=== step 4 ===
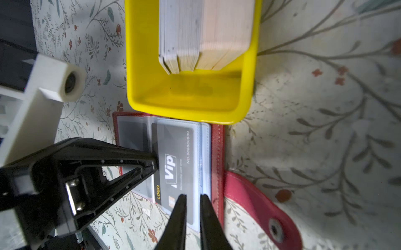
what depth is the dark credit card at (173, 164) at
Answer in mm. 136
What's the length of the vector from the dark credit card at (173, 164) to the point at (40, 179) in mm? 94
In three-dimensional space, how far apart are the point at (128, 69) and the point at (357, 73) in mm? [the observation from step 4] 138
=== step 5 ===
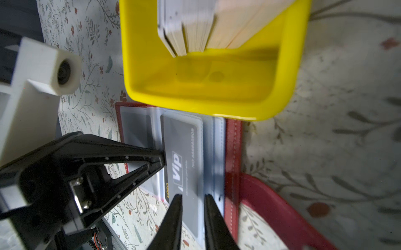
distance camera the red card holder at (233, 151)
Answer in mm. 93
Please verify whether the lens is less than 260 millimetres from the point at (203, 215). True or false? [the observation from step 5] true
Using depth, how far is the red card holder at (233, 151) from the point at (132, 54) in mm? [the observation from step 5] 87
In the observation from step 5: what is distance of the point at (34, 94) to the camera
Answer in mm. 94
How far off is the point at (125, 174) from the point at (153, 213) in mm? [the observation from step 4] 74
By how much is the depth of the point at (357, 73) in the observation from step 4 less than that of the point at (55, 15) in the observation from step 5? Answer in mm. 237
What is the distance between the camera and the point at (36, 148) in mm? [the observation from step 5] 113
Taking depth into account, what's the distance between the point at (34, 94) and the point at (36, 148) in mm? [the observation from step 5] 46
